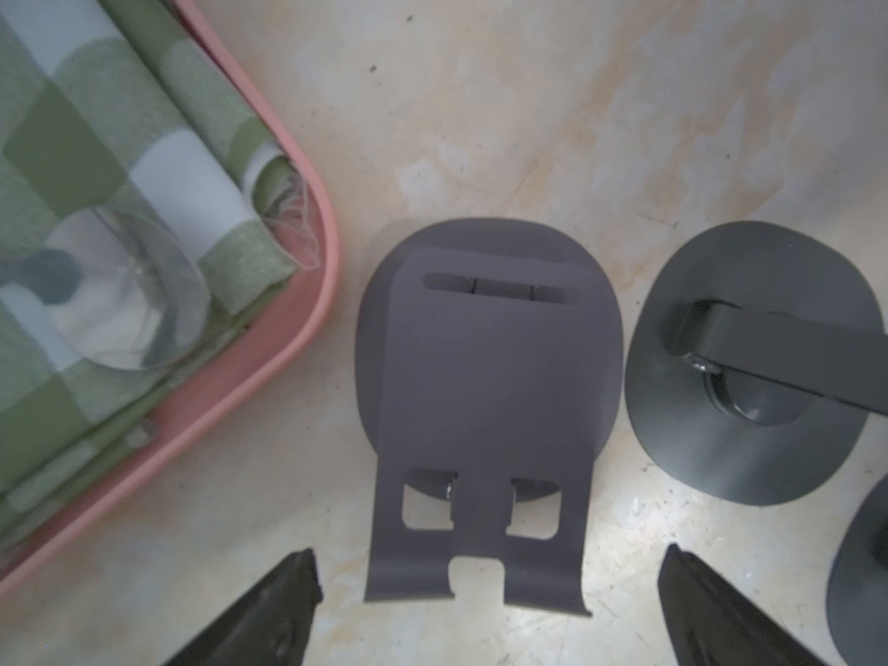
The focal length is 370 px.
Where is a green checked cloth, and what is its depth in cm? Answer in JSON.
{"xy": [65, 130], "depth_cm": 9.1}
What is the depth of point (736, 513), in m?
0.121
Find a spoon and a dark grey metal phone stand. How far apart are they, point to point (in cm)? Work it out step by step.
Spoon: pixel (117, 283), depth ~ 9.0 cm
Dark grey metal phone stand: pixel (490, 329), depth ~ 9.5 cm
Offset across the image ~ 9.2 cm
Depth offset = 9.5 - 9.0 = 0.5 cm
Distance = sqrt(offset across the image**2 + depth offset**2) = sqrt(9.2**2 + 0.5**2) = 9.2 cm
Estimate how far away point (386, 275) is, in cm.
10.7
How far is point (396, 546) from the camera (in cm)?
9.5
